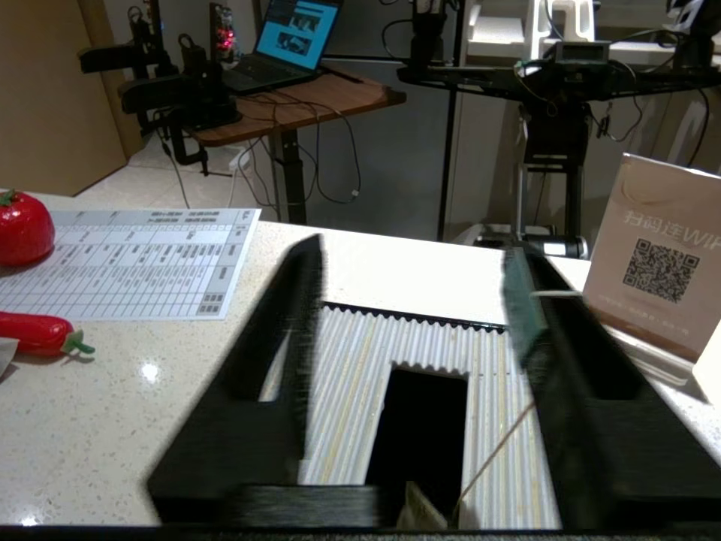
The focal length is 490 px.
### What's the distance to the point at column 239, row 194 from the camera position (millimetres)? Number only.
2344

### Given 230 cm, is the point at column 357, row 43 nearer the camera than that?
Yes.

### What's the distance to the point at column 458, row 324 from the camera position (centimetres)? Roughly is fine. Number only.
43

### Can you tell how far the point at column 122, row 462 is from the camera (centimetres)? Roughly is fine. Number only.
32

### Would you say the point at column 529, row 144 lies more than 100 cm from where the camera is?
Yes.

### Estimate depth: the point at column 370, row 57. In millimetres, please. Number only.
1522

